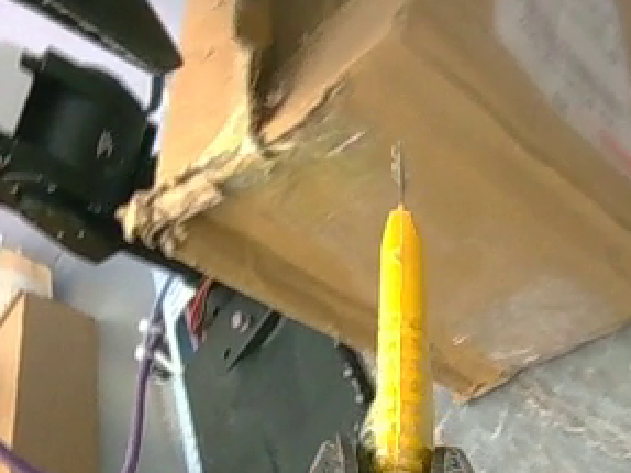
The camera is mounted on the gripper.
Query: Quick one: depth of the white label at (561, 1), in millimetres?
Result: 258
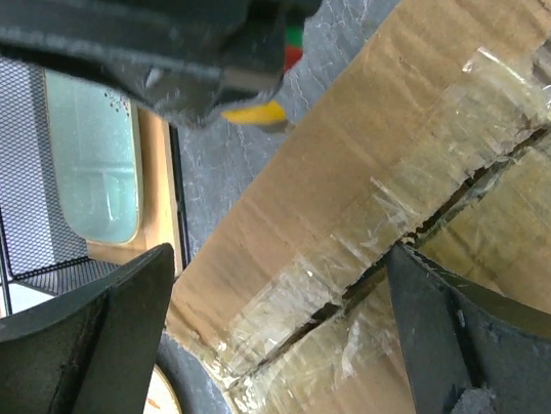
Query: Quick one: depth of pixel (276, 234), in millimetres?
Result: 158
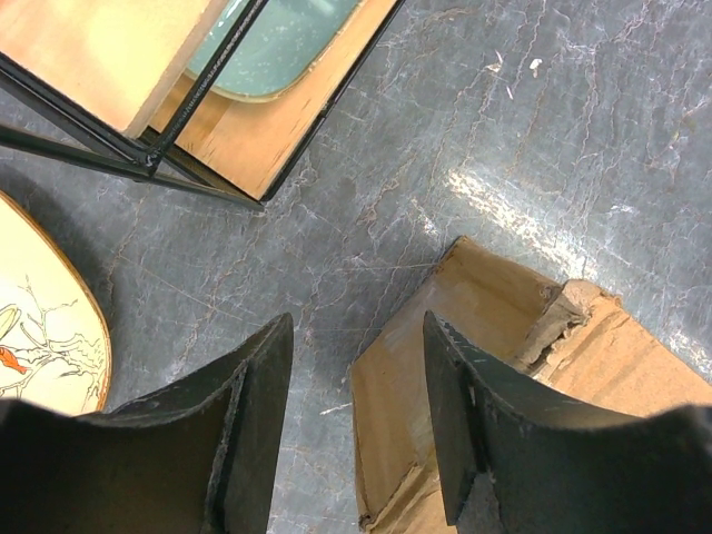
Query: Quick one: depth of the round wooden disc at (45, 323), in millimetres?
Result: 253
